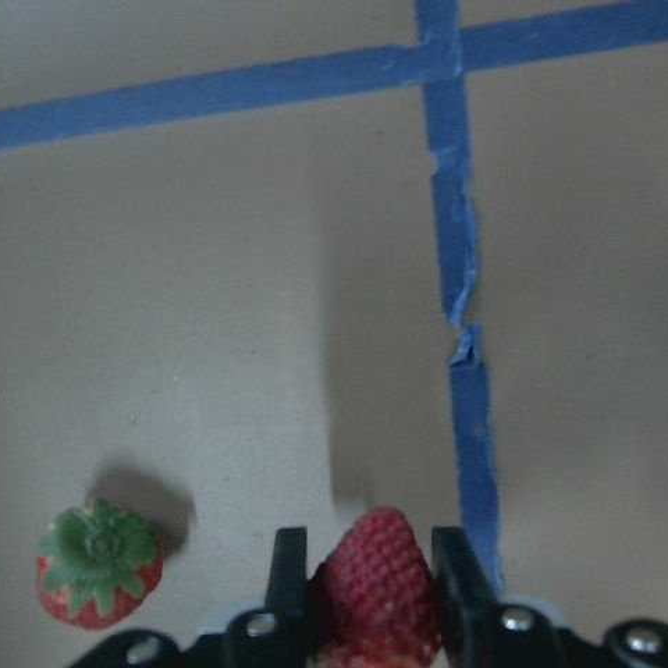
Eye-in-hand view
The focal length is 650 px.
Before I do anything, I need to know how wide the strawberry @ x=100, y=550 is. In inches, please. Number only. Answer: 1.2
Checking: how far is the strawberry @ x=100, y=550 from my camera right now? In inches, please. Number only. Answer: 6.7
